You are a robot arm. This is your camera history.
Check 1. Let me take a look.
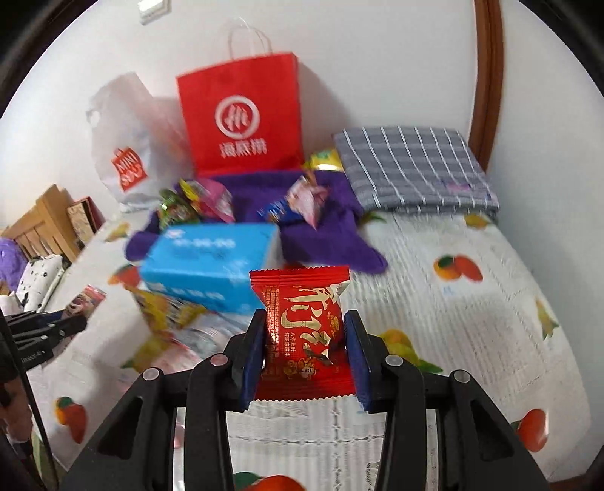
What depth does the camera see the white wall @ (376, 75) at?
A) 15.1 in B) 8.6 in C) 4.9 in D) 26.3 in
A
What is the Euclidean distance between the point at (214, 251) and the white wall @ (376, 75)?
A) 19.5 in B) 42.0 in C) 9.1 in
A
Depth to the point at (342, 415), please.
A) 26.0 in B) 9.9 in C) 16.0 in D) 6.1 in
D
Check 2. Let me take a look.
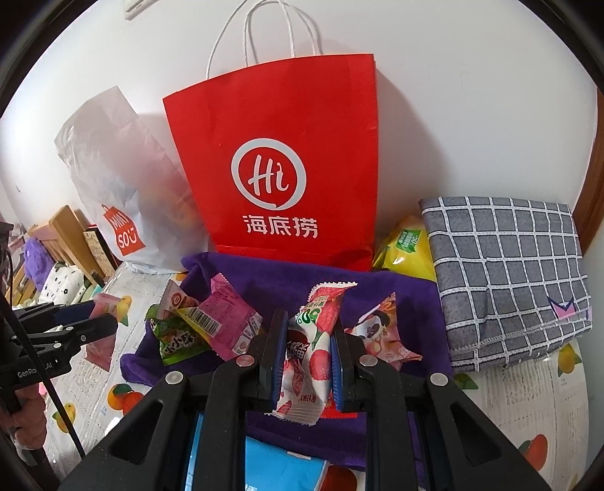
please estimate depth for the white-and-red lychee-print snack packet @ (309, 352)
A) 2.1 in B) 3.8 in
B
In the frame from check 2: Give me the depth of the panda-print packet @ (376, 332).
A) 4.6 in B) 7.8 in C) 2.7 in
B
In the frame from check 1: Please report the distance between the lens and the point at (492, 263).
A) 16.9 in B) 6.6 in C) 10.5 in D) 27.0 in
C
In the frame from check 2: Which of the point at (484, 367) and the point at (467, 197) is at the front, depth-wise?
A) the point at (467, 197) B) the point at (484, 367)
B
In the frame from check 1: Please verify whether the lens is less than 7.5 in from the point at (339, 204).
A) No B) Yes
A
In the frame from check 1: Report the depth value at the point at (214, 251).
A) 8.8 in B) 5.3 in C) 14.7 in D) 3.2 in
A
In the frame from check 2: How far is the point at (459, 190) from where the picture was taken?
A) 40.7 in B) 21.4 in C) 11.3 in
C
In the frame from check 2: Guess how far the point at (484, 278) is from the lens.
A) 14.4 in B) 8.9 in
B
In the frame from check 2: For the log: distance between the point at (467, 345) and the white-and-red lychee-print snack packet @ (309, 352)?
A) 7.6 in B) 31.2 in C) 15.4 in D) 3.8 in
A
